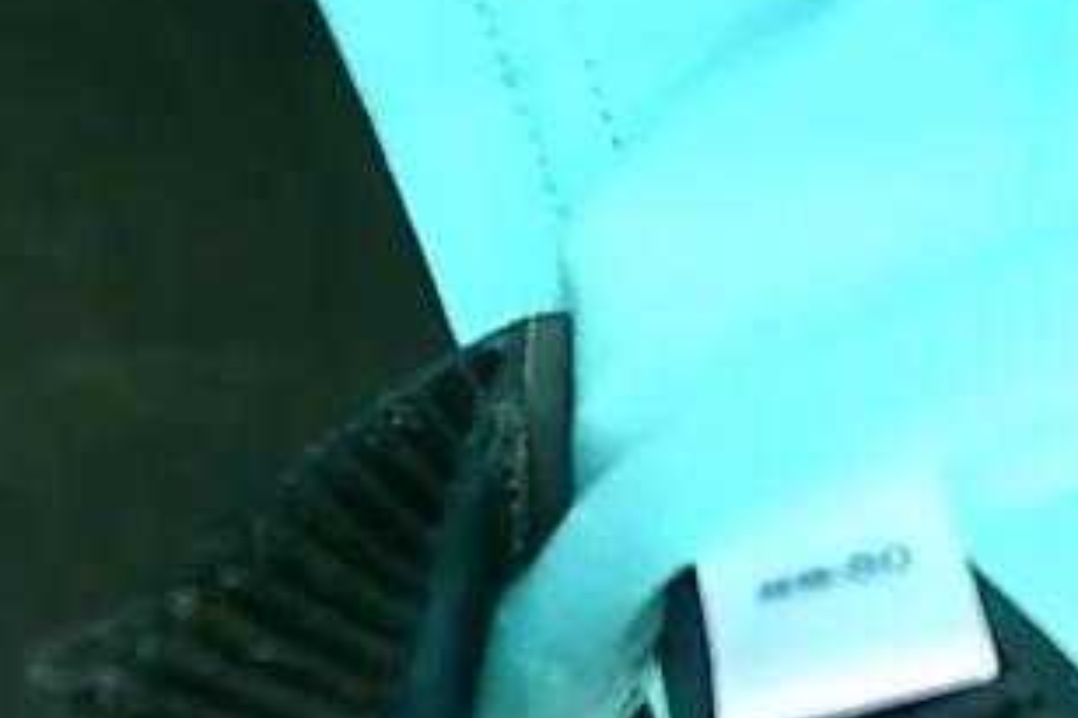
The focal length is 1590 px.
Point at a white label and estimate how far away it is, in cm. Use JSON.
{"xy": [838, 600], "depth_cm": 9.7}
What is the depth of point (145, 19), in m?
0.156
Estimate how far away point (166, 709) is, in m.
0.086
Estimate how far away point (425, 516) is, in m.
0.106
